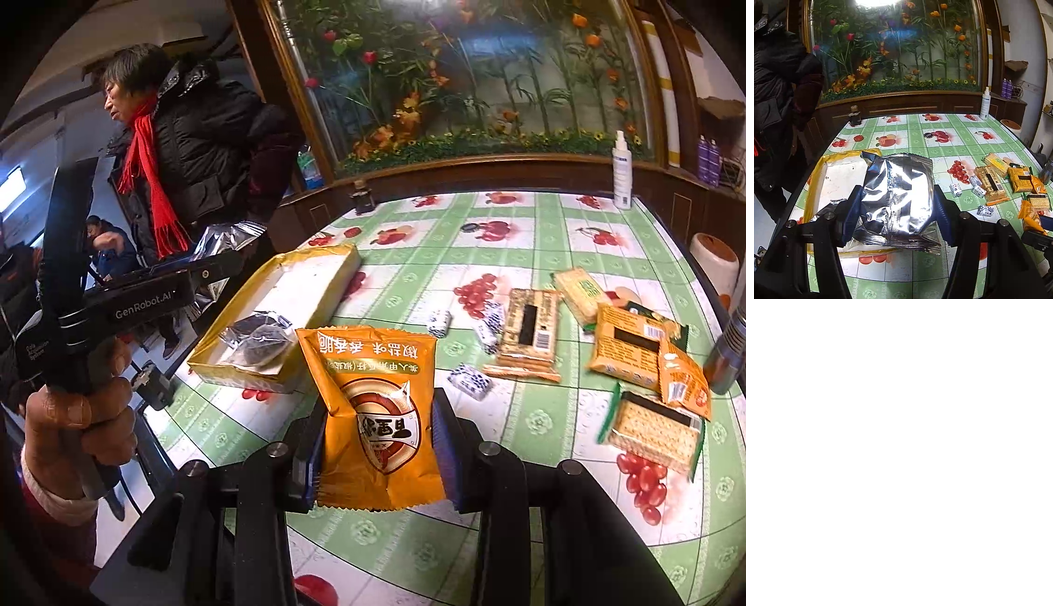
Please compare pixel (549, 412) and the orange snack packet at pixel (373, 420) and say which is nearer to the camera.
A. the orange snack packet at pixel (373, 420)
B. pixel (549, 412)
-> A
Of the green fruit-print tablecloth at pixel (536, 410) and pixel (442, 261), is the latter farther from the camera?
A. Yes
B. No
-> A
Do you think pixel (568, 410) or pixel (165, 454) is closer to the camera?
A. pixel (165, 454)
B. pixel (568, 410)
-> B
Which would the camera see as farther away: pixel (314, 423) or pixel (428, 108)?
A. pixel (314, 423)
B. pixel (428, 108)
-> B
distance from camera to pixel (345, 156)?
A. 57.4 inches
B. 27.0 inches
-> A
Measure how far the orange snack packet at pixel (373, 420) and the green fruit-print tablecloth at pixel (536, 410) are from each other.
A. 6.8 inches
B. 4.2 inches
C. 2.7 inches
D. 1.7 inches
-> A
